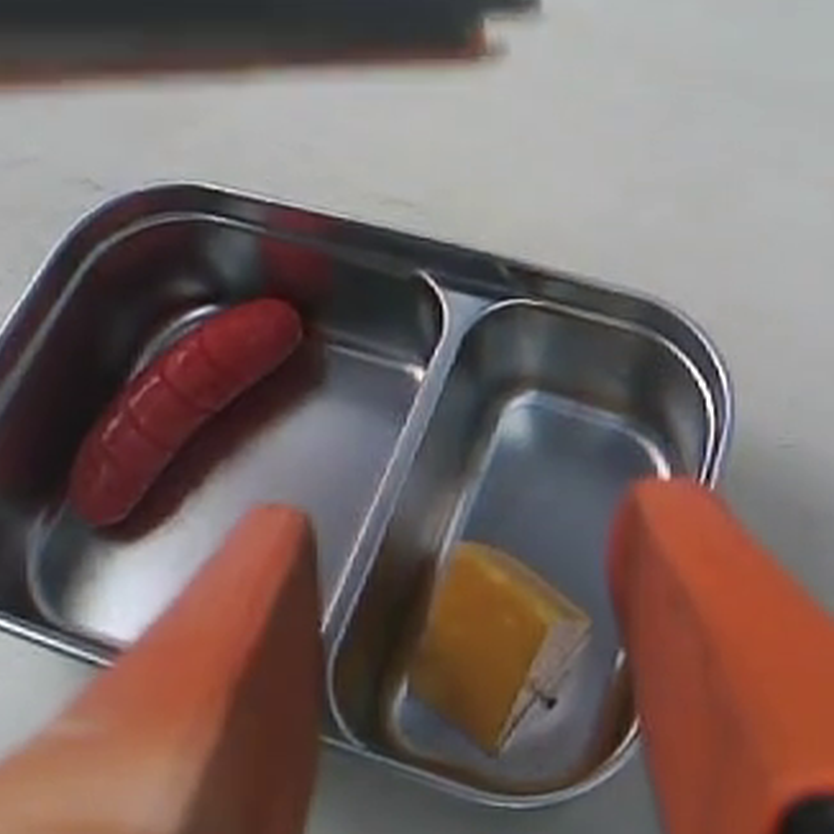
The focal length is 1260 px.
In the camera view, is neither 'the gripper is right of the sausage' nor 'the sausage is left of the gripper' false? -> yes
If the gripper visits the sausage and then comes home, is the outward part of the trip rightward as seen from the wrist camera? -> no
